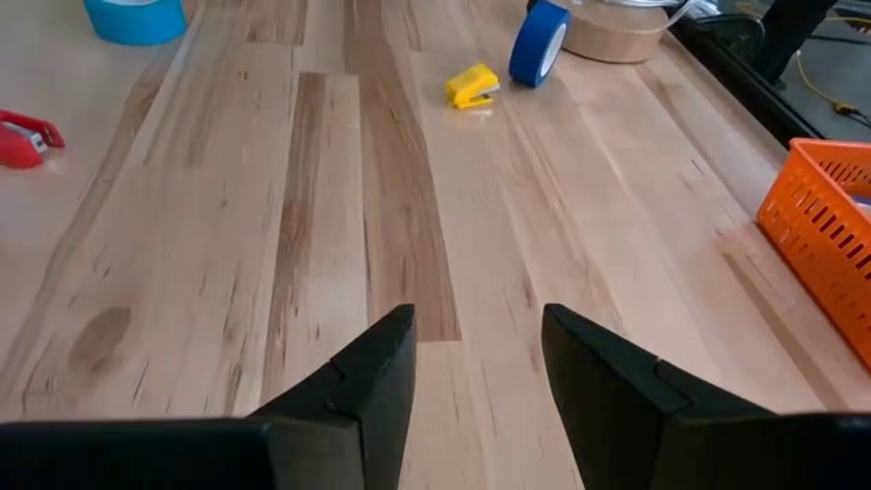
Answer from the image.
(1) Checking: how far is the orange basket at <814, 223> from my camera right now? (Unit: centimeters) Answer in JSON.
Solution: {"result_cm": 26.3}
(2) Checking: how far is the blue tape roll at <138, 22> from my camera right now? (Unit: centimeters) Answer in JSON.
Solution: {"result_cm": 31.1}
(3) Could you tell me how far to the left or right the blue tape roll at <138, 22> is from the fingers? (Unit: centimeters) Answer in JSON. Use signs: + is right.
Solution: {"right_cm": -23.0}
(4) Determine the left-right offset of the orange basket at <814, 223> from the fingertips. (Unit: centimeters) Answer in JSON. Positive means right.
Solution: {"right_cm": 21.1}
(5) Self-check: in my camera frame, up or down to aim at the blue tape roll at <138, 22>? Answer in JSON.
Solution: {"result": "up"}
